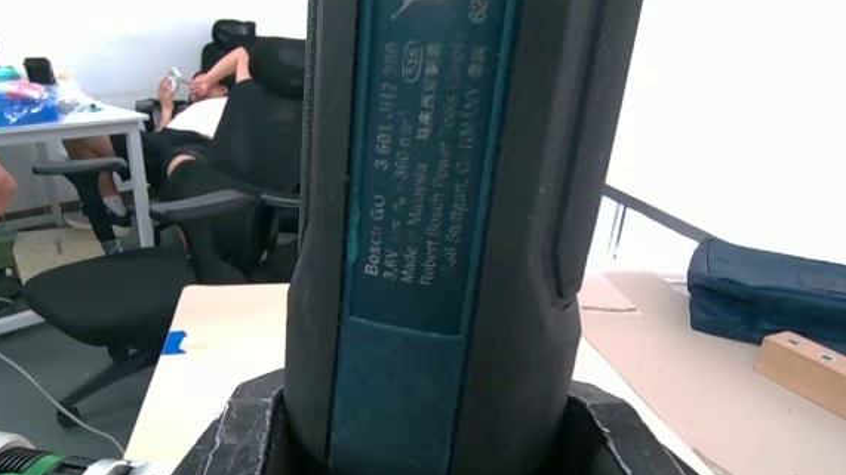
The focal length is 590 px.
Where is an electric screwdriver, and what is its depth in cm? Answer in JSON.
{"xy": [467, 89], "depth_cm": 5.6}
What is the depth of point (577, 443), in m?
0.07
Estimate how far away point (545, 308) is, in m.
0.06
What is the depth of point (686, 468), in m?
0.07
